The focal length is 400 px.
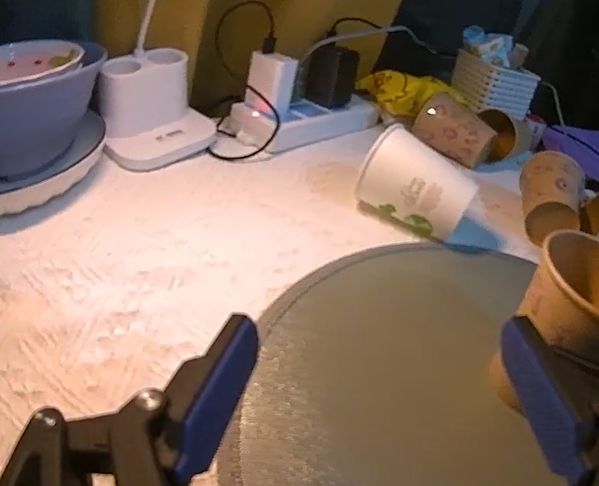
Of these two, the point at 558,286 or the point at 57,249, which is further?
the point at 57,249

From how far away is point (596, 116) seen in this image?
0.87 m

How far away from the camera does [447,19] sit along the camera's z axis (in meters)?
0.63

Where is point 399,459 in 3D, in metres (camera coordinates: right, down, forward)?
(0.040, 0.097, 0.152)

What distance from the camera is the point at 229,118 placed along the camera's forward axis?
0.39 meters

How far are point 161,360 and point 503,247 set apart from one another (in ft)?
0.91

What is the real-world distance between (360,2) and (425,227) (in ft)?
0.91

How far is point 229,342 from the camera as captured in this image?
0.10m

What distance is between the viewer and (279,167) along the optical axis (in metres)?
0.35

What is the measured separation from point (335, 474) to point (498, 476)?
7.7 cm

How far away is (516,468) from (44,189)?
325mm

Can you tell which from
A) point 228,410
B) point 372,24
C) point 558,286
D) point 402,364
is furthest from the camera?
point 372,24

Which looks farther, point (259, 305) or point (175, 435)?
point (259, 305)

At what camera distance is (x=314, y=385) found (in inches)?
7.11

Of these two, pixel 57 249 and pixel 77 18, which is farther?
pixel 77 18

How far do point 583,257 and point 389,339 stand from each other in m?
0.12

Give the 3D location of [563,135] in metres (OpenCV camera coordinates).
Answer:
(0.401, -0.166, 0.493)

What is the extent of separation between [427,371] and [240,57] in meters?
0.35

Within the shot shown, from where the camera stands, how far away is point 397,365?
196mm

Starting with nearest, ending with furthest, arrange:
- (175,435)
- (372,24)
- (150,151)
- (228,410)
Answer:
(175,435) < (228,410) < (150,151) < (372,24)

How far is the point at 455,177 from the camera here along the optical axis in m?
0.27

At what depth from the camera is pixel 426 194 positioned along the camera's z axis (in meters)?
0.27

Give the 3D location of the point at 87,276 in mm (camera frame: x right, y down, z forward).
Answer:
(-126, 21, 209)
